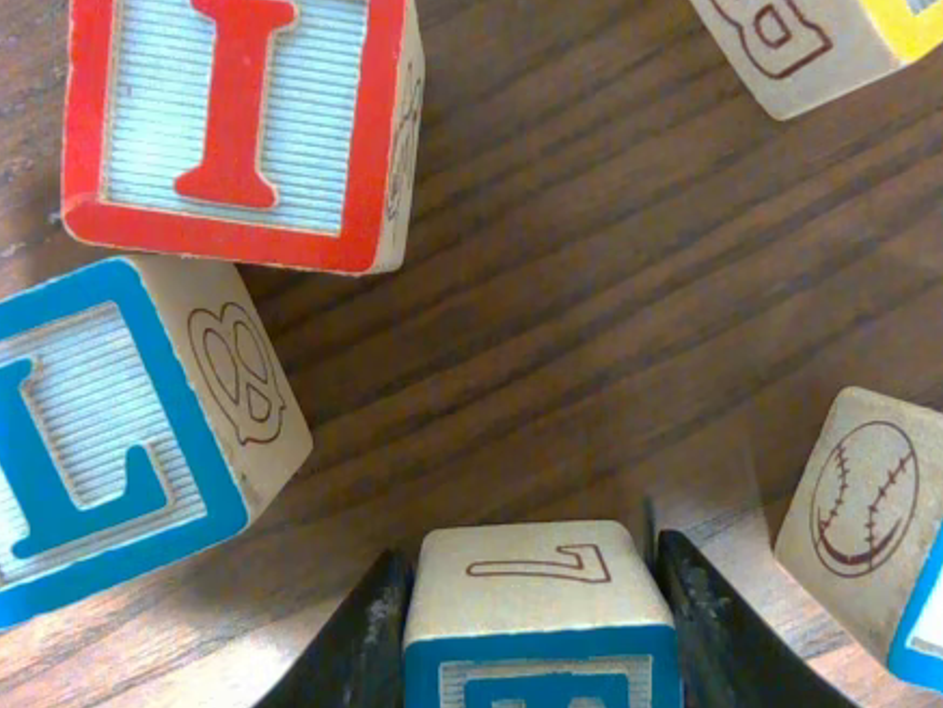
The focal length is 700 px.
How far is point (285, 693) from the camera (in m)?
0.058
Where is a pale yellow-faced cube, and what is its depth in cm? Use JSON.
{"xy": [816, 26], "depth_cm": 7.7}
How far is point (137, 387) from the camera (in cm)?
6.8
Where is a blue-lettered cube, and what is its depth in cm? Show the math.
Pixel: (538, 642)
Endpoints: (406, 632), (674, 632)
Size in pixels = 674 - 406 = 268 px
Actual size: about 2.8 cm
Distance from the camera = focal length * actual size / size in pixels = 700 * 2.8 / 268 = 7.3 cm
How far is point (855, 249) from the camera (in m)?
0.105
